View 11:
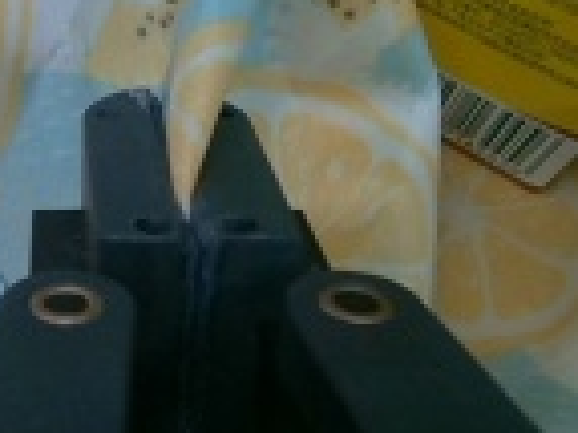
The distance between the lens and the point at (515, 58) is 0.157 m.
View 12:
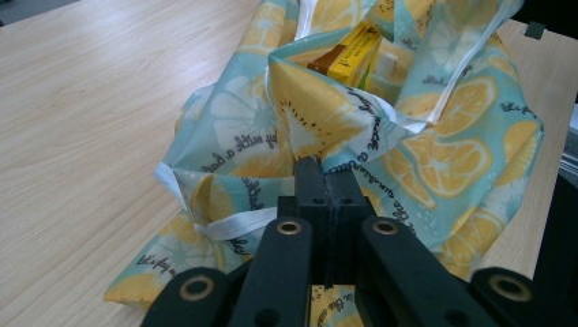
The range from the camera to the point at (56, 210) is 0.219 m.
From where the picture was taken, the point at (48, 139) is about 0.260 m away.
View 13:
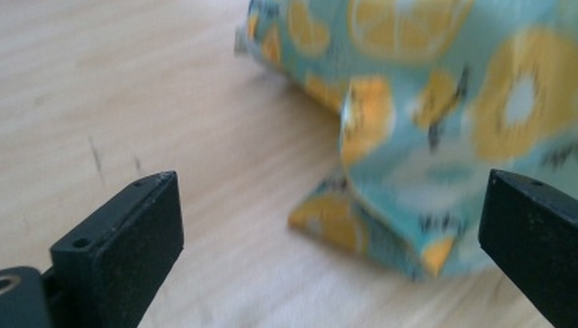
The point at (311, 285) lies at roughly 0.161 m from the camera.
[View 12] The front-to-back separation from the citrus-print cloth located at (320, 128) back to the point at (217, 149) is 0.026 m.
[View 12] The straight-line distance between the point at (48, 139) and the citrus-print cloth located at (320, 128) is 0.270 m.
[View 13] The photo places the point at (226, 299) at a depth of 0.158 m.
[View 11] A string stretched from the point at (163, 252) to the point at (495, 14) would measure 0.087 m.
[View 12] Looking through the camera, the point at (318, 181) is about 0.092 m away.
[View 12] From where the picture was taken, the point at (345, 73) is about 0.152 m away.
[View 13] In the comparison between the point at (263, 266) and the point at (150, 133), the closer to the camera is the point at (263, 266).
